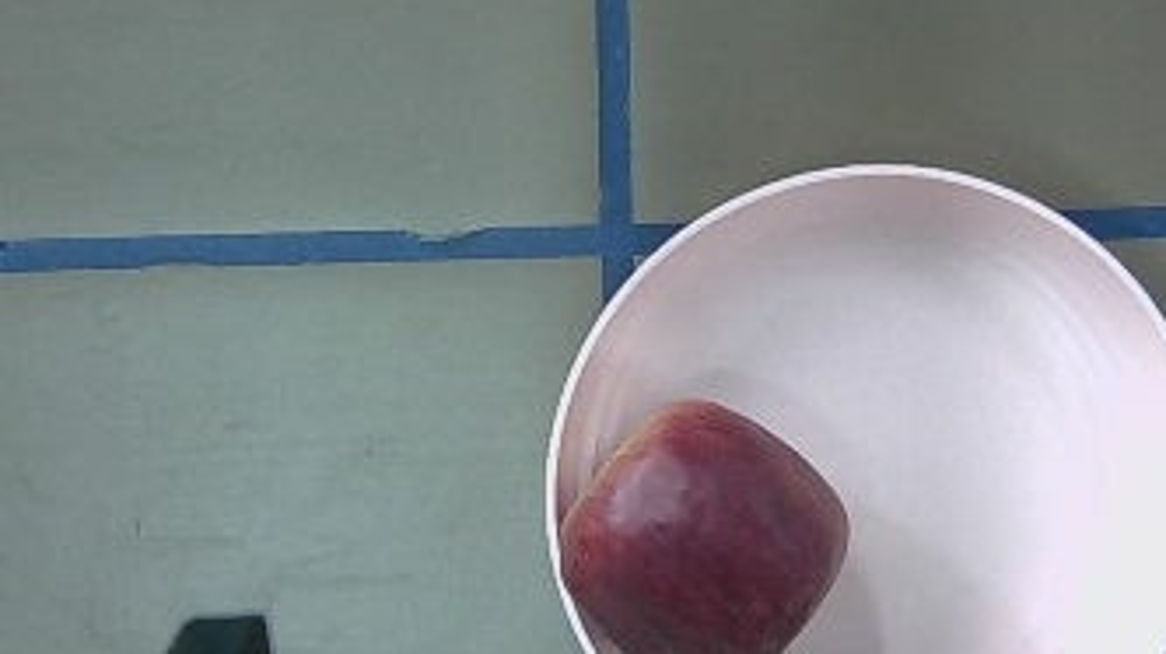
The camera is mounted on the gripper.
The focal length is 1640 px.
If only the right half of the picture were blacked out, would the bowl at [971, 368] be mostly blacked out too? yes
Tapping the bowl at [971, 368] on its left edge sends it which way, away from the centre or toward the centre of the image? away from the centre
